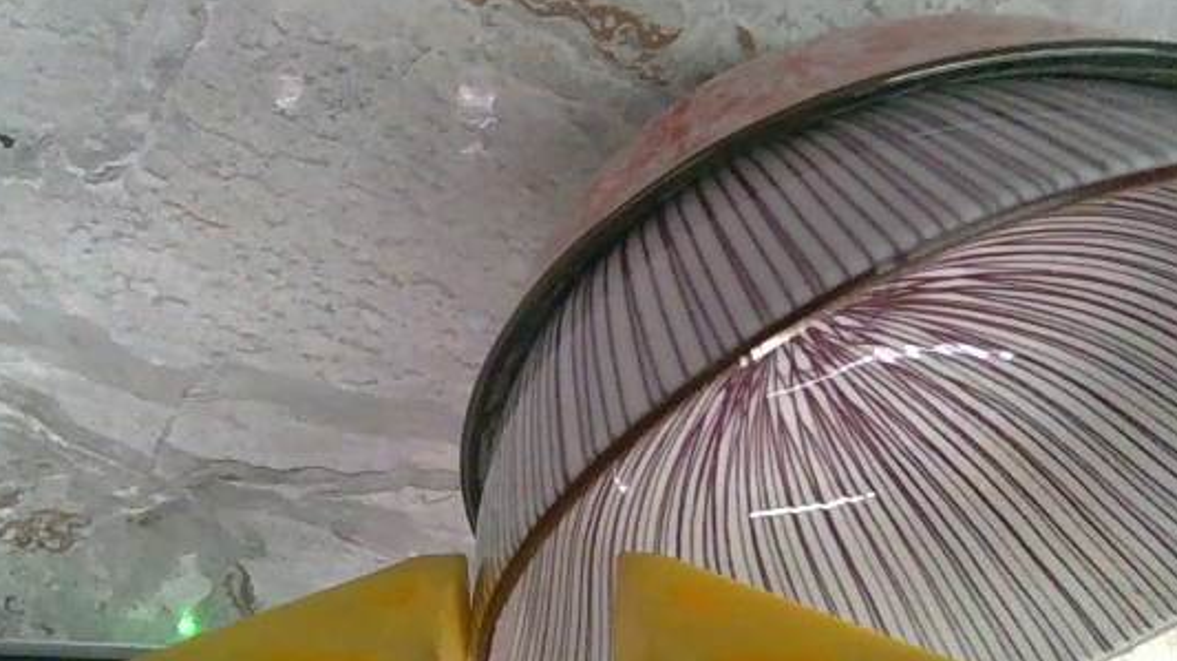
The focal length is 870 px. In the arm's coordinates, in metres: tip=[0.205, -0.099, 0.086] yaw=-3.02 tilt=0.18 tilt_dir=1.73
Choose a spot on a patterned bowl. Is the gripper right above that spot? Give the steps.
Patterned bowl: pixel (875, 357)
Going straight down, the gripper lands at: (538, 218)
Error right in the picture: about 0.055 m
Error up in the picture: about -0.012 m
Picture right, in the arm's axes = (cos(yaw), sin(yaw)) = (cos(-3.02), sin(-3.02)) = (-0.993, -0.121)
Picture up, in the arm's axes = (-sin(yaw), cos(yaw)) = (0.121, -0.993)
Move = error right * picture right + error up * picture up = 0.055 * (-0.993, -0.121) + (-0.012) * (0.121, -0.993) = (-0.056, 0.005) m
New position = tip + move = (0.205, -0.099) + (-0.056, 0.005) = (0.149, -0.094) m
Distance to move = sqrt((-0.056)^2 + 0.005^2) = 0.056 m
Lined up (within 0.02 m)? 0.056 >= 0.02, so no
